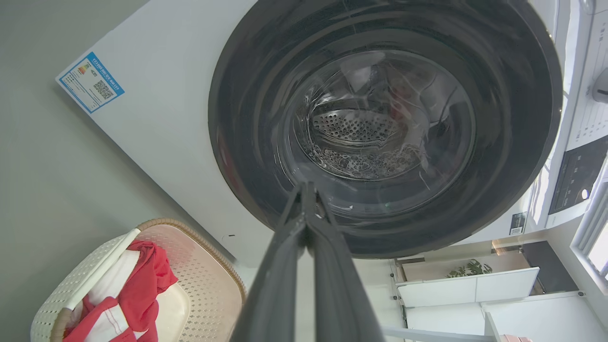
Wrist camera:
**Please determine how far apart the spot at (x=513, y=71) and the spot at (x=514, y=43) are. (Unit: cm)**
2.9 cm

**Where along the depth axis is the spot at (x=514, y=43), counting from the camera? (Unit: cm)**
23.7 cm

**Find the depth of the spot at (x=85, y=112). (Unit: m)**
0.414 m

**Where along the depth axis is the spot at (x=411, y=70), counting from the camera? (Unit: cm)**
29.2 cm

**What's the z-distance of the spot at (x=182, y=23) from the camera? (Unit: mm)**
294 mm

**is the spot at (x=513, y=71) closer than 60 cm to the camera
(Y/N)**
Y

